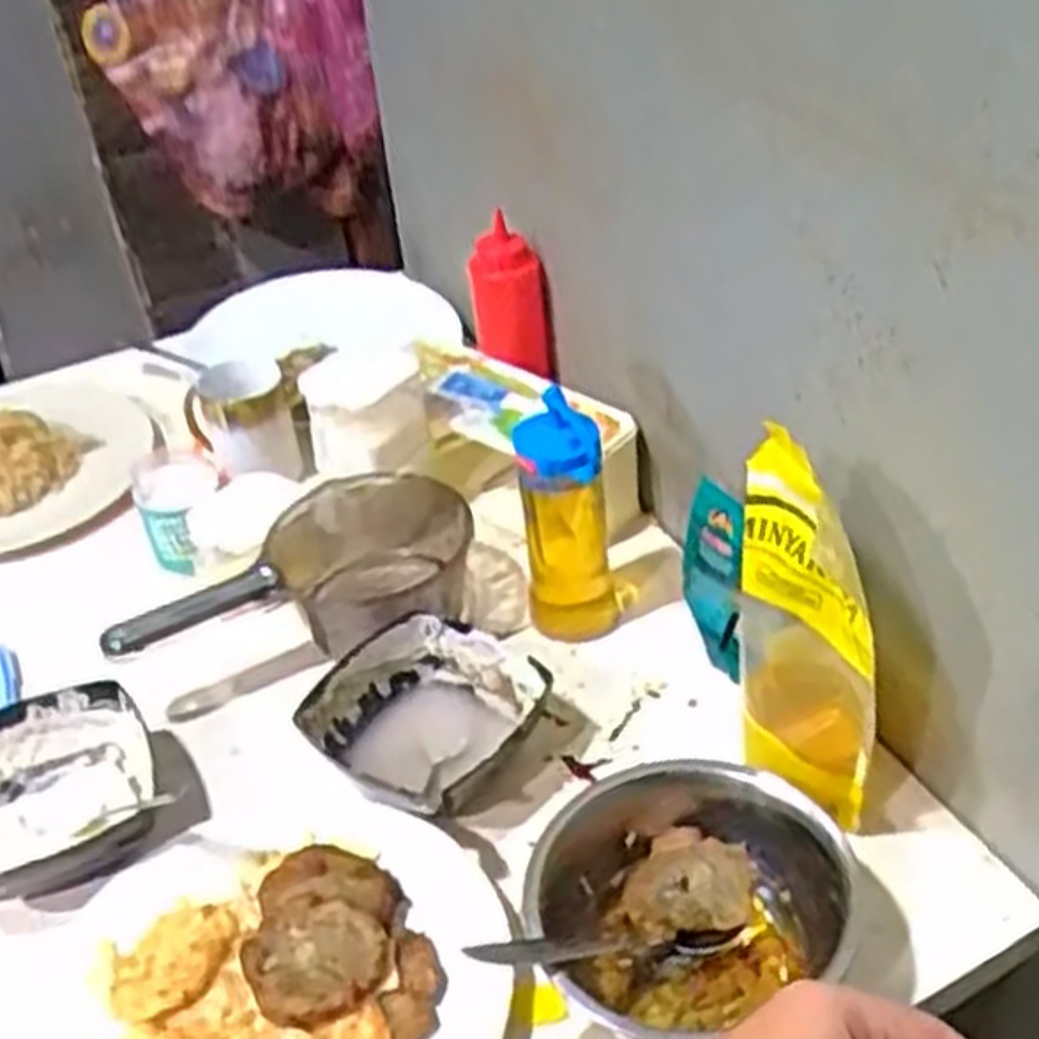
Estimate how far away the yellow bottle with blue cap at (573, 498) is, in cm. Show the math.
Opposite edges: (549, 386), (579, 641)
Actual span ~ 18.9 cm
Apparent span = sqrt((579 - 549)**2 + (641 - 386)**2) = 257 px
Focal length ~ 1250 px
Distance from the camera = focal length * actual span / apparent span = 1250 * 18.9 / 257 = 91.9 cm
